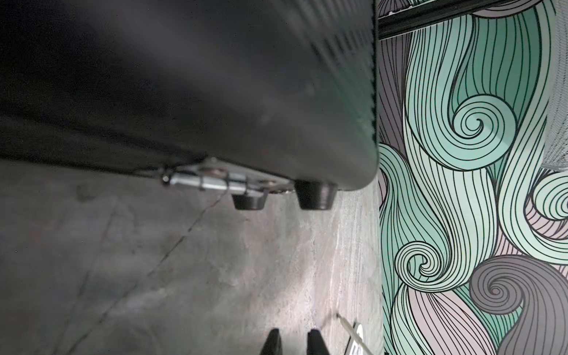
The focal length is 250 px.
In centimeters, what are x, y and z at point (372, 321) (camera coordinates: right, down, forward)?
(15.8, 24.1, 41.6)

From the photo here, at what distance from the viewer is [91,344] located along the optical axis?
65 millimetres

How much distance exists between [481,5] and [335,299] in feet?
1.890

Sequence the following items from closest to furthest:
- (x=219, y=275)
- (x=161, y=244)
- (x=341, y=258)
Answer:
(x=161, y=244), (x=219, y=275), (x=341, y=258)

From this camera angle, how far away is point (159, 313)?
8.1 centimetres

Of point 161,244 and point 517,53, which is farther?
point 517,53

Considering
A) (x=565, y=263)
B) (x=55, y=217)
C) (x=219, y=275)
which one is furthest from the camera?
(x=565, y=263)

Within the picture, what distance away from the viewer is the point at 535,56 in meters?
0.448

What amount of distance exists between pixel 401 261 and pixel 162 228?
617mm

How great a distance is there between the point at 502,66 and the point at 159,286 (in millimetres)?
647

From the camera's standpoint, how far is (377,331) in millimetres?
462

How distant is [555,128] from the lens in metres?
0.404

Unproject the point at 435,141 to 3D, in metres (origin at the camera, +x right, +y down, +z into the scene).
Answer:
(0.331, -0.072, 0.531)

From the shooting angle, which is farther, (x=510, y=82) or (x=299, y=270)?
(x=510, y=82)

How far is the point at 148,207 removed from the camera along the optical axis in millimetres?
80

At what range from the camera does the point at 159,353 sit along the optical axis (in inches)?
3.15

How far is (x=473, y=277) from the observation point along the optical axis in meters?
0.510

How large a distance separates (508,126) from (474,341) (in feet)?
1.446

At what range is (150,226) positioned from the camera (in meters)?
0.081

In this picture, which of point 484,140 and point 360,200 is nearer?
point 360,200

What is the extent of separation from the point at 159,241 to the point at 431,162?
0.587 m

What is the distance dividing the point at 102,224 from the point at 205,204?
37mm

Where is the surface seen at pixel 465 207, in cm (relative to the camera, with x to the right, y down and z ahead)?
(39.2, 6.1, 51.2)
